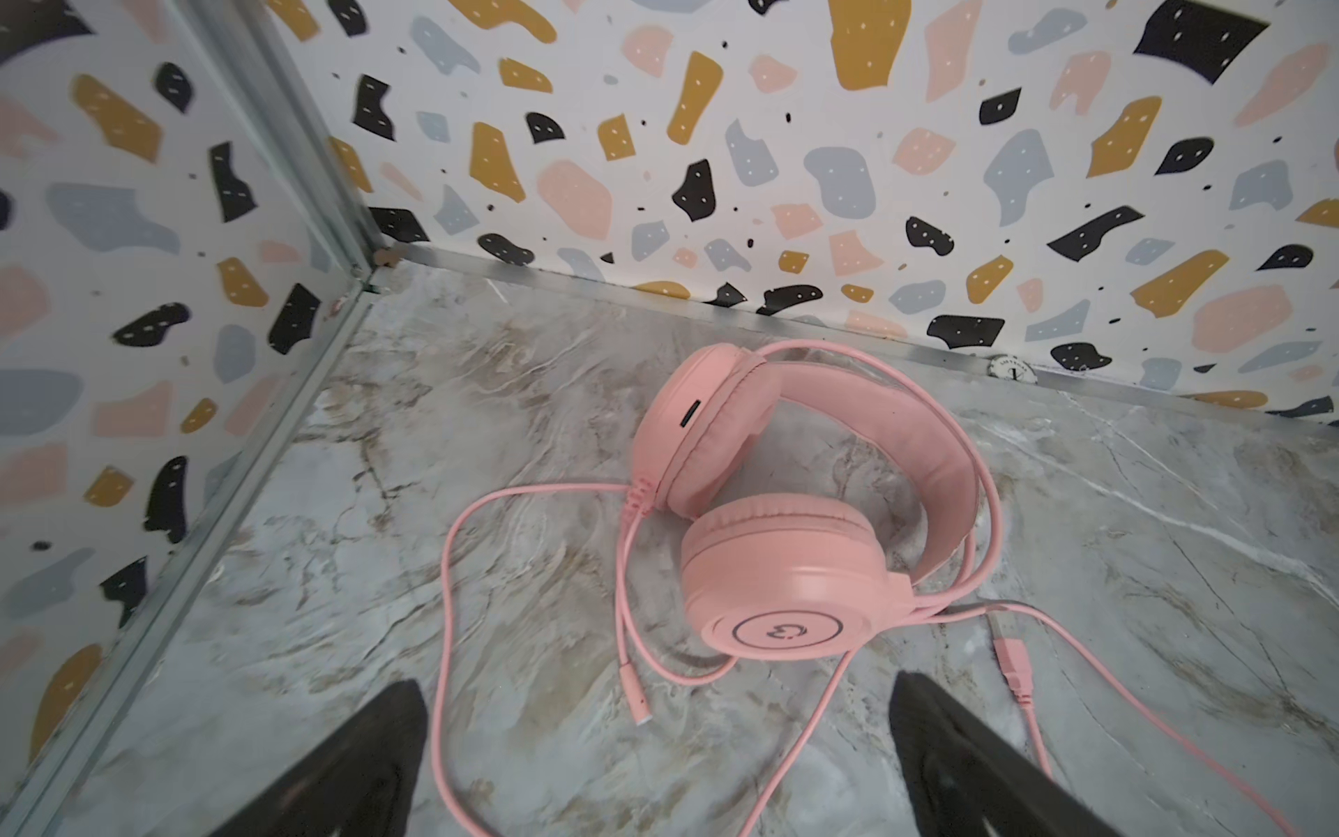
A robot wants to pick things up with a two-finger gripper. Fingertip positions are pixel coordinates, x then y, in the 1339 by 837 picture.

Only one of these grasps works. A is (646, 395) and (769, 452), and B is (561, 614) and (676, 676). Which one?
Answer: A

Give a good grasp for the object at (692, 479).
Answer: [[632, 413], [752, 472]]

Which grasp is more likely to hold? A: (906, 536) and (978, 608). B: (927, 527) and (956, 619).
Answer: A

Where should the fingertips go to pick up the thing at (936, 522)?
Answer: [[839, 480], [872, 684]]

